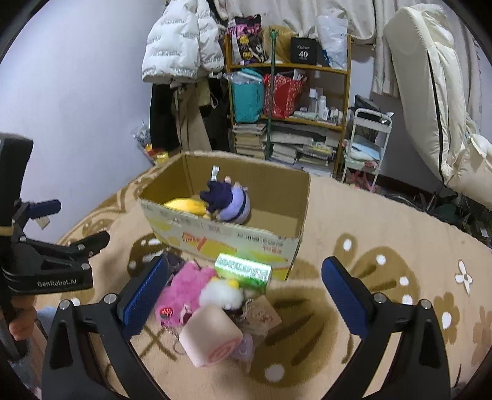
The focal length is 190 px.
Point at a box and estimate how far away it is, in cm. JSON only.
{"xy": [269, 238], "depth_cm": 21.0}
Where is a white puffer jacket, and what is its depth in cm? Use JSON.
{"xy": [183, 50], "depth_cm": 64.9}
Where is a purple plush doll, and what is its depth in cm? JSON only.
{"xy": [228, 199], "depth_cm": 31.0}
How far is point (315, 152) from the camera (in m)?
1.055
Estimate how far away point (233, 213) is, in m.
0.320
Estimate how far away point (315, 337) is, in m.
0.201
